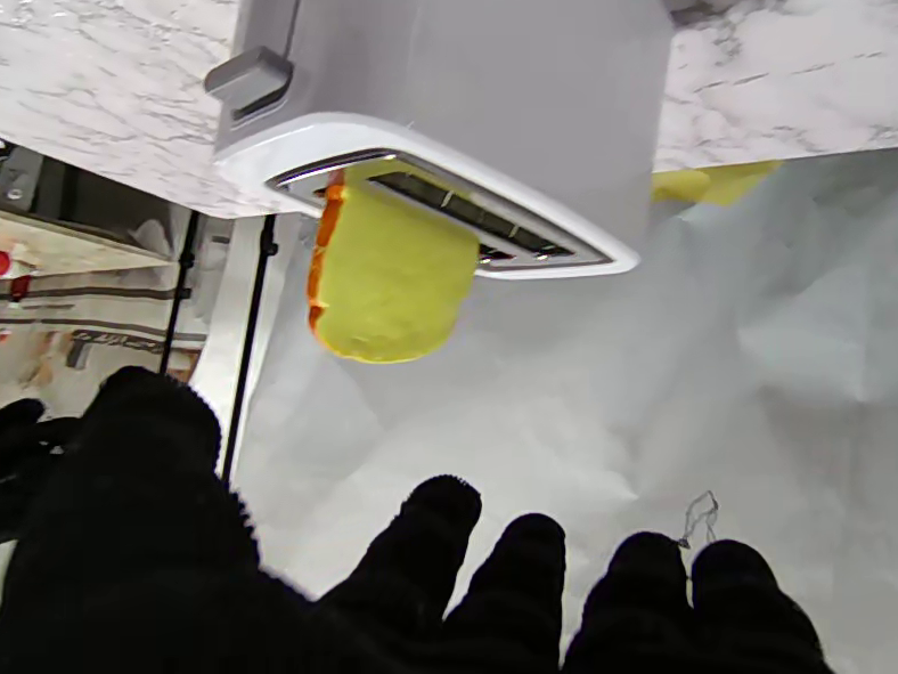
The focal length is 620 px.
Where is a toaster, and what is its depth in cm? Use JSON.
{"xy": [456, 25], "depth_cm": 23.5}
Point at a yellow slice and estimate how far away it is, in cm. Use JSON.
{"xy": [396, 259], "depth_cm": 33.6}
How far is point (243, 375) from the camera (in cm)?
116.0
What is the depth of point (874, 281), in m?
0.770
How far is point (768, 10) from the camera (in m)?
0.372
